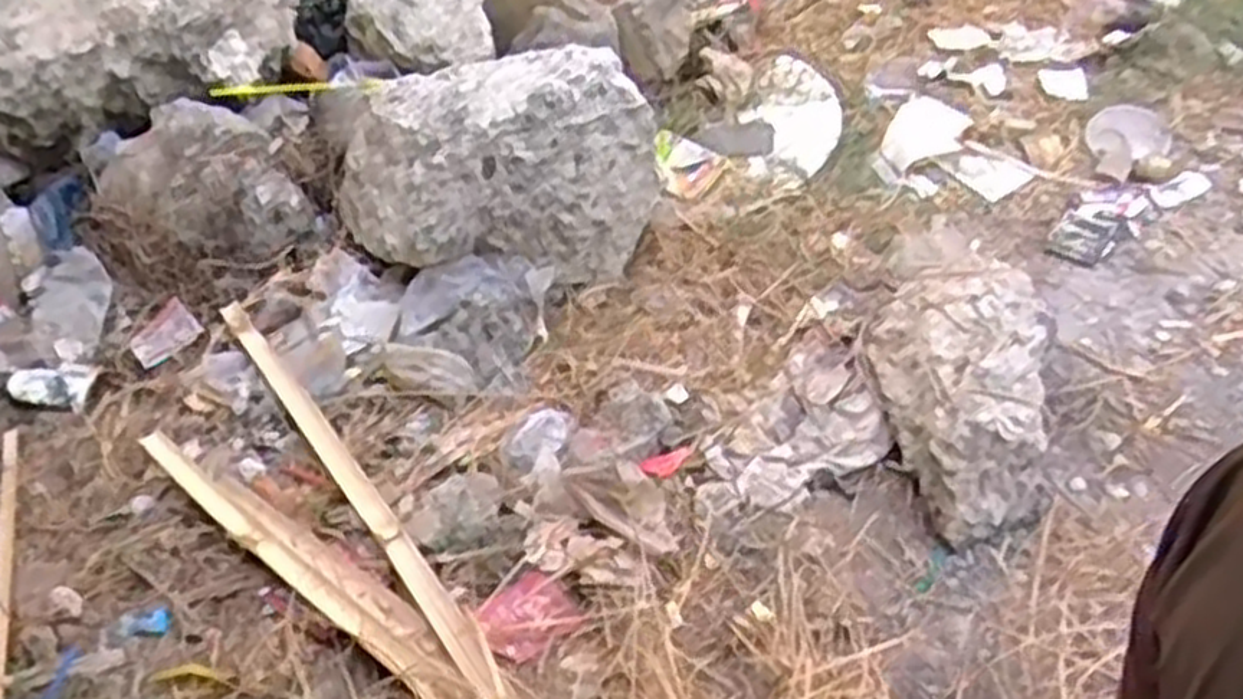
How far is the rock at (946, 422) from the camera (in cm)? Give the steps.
Edges: (957, 270), (957, 548)
Actual span ≈ 26.6 cm
Apparent span = 548 - 270 = 278 px
Focal length ≈ 1060 px
Distance from the camera = focal length × actual span / apparent span = 1060 × 26.6 / 278 = 101.4 cm
